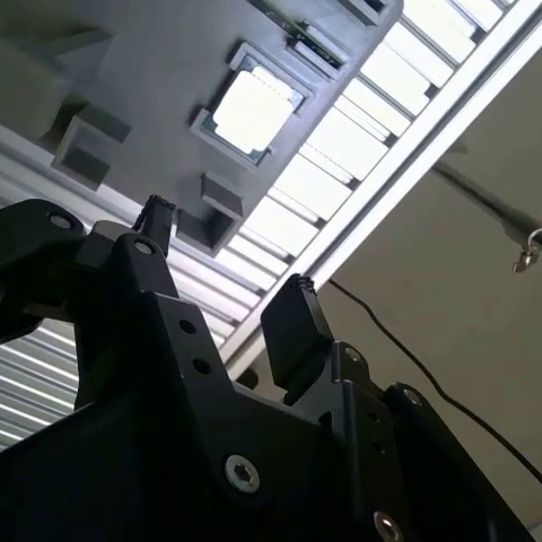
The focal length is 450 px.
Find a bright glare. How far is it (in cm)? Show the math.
Pixel: (254, 110)
Endpoints: (231, 142), (275, 78)
Apparent size = √((275 − 231)² + (142 − 78)²) = 78 px
True size ≈ 4.8 cm
Distance = focal length × true size ÷ apparent size = 450 × 4.8 ÷ 78 = 27.7 cm
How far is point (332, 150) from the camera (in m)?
0.326
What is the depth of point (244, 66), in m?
0.280
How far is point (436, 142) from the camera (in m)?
0.321
